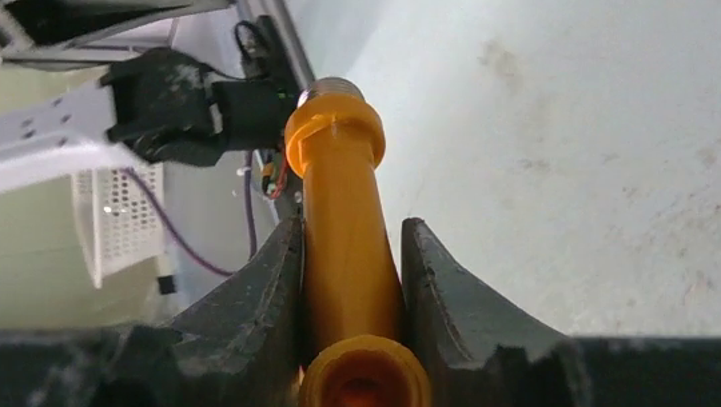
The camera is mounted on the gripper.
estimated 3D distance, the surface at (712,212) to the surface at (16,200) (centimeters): 156
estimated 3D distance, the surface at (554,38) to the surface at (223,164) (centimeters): 47
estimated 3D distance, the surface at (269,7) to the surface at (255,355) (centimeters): 51
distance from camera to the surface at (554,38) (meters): 0.29
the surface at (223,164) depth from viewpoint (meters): 0.67
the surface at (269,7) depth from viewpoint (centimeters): 54
